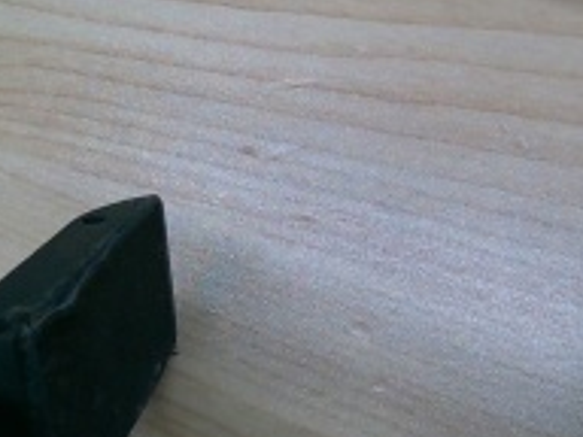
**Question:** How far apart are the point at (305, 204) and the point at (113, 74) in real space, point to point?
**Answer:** Just about 0.047 meters.

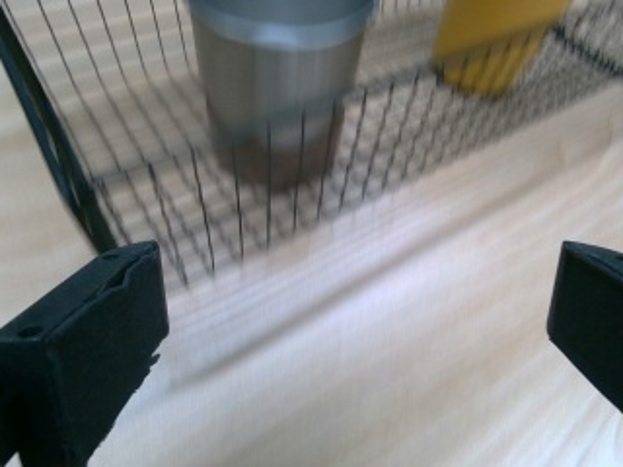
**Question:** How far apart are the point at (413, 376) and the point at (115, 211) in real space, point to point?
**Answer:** Just about 0.153 meters.

